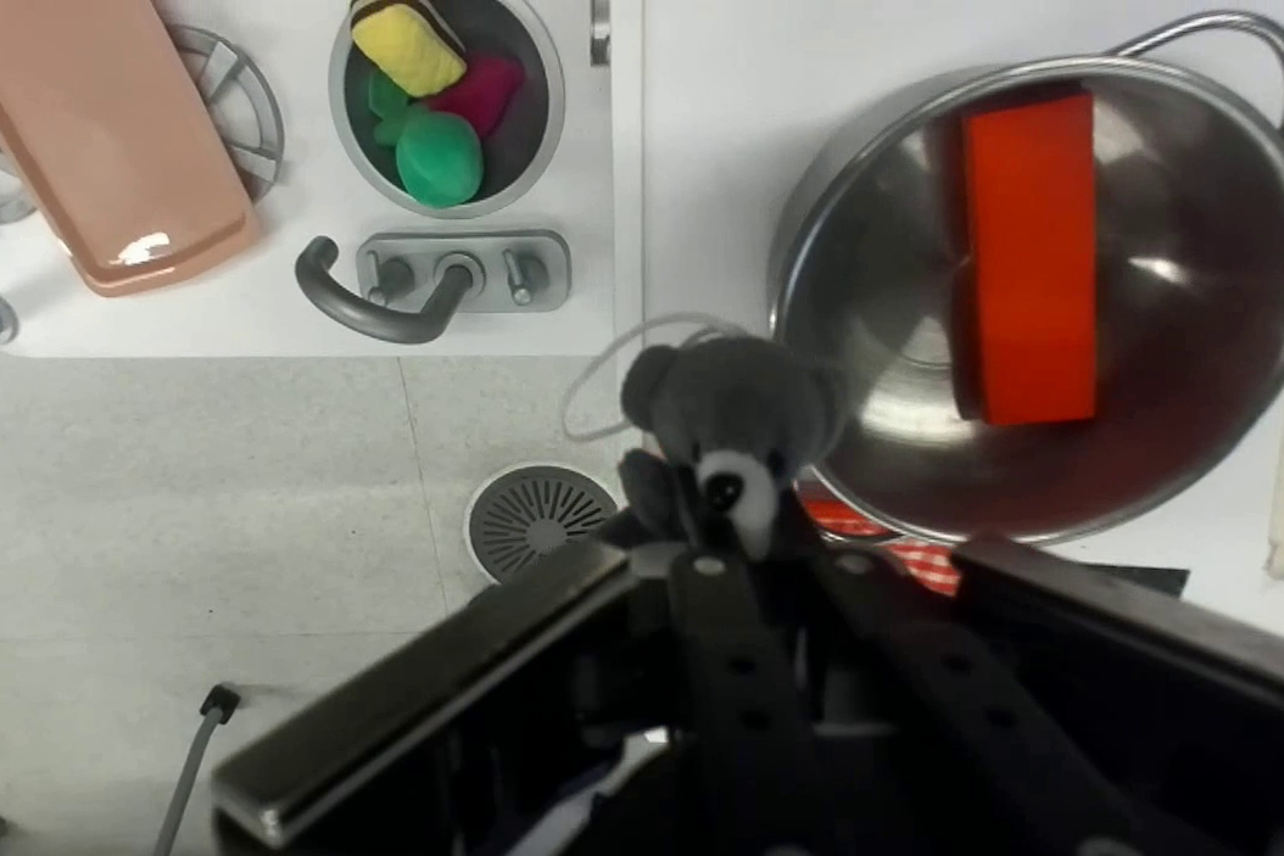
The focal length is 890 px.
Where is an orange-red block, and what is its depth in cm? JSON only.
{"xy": [1032, 262], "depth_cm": 23.5}
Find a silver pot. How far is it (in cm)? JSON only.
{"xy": [1192, 390], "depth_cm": 22.6}
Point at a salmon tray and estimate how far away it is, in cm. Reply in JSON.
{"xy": [100, 134], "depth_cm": 62.8}
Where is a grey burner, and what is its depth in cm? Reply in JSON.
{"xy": [256, 163], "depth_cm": 64.1}
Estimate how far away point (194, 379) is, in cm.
126.9
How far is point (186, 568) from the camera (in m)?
1.419
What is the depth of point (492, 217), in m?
0.653
